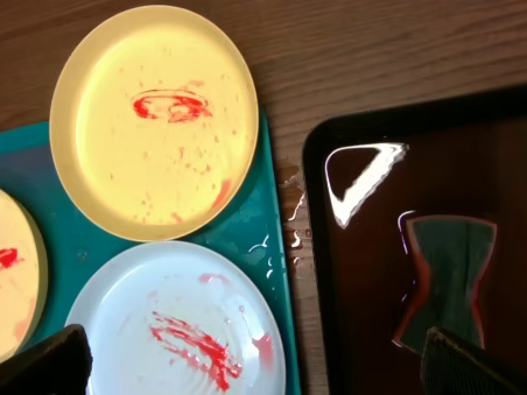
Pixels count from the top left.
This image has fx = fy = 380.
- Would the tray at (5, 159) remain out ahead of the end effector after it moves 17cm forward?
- Yep.
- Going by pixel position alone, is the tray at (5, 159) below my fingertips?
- Nope.
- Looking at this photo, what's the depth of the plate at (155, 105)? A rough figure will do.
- 32cm.
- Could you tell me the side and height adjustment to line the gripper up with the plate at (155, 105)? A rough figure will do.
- Left 8cm; up 2cm.
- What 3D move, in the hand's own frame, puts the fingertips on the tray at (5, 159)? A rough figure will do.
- Left 25cm; down 4cm; forward 29cm.
